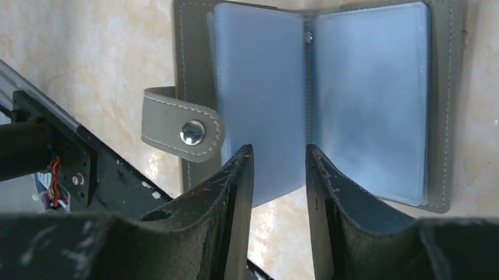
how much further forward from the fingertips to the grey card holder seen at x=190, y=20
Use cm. 4.0
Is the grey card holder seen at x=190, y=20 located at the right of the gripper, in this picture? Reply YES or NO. NO
